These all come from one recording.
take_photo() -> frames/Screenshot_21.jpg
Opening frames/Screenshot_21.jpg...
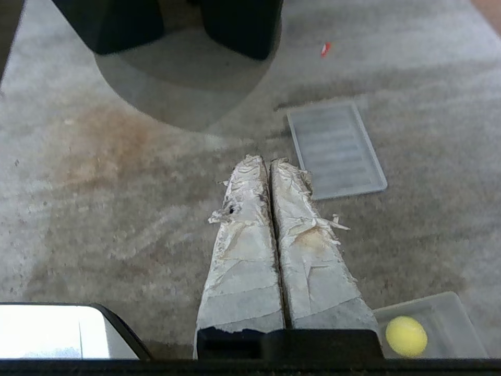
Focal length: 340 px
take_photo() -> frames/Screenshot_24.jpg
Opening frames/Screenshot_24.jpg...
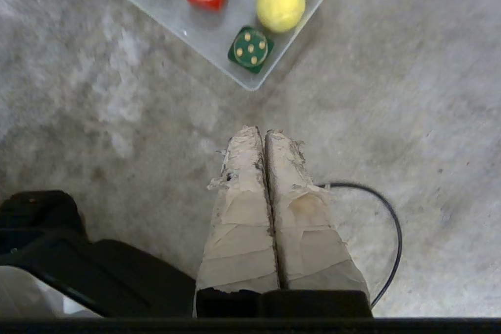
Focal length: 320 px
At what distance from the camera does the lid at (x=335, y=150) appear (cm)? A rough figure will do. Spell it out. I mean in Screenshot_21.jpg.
Eighty-two centimetres.

